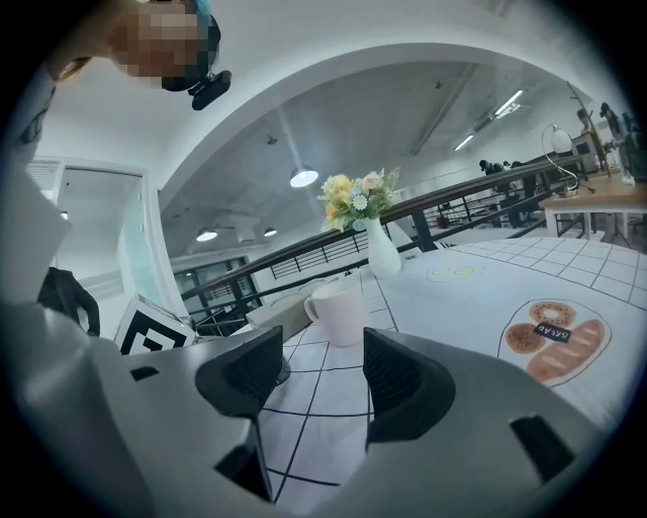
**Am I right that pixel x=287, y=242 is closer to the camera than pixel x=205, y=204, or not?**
no

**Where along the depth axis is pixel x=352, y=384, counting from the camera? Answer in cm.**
14.7 centimeters

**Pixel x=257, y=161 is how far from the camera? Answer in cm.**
289.6 centimeters

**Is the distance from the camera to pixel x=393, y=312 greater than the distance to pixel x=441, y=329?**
yes

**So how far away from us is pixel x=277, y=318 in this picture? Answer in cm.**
29.3 centimeters

